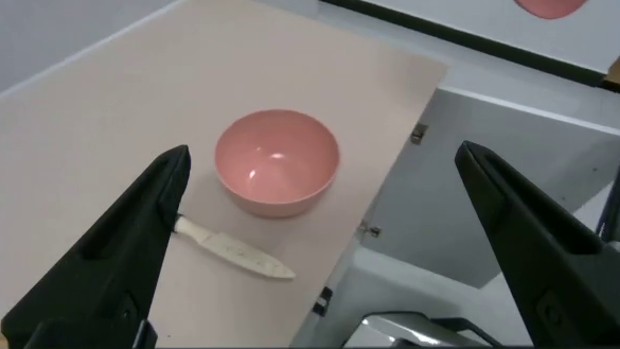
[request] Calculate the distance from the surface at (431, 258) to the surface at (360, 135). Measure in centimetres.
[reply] 66.2 centimetres
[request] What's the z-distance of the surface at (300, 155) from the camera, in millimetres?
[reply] 463 millimetres
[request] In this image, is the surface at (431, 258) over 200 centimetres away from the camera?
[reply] No
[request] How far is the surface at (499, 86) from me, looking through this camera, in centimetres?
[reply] 181.1 centimetres
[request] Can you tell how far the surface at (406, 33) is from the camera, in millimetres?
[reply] 2084 millimetres
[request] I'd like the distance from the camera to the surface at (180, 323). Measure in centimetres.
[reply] 34.8 centimetres
